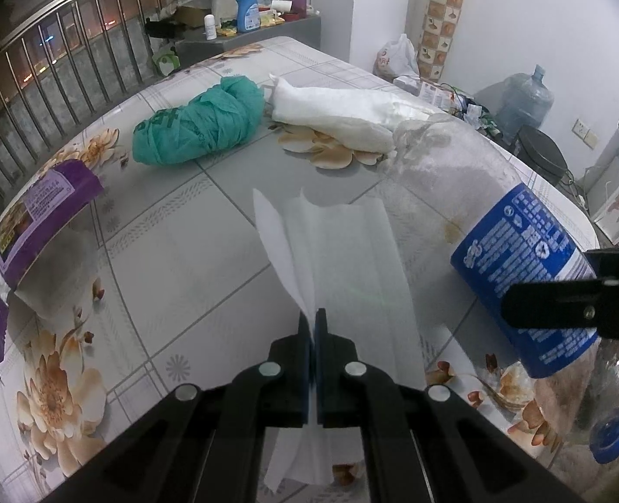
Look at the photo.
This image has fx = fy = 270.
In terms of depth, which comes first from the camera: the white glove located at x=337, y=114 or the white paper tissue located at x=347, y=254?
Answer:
the white paper tissue
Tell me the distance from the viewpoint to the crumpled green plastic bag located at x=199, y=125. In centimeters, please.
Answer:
approximately 16.0cm
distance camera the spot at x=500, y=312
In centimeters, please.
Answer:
approximately 8.8cm
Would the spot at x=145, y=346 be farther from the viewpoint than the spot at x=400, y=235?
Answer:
no
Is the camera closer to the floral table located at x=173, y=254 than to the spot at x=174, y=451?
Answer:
no
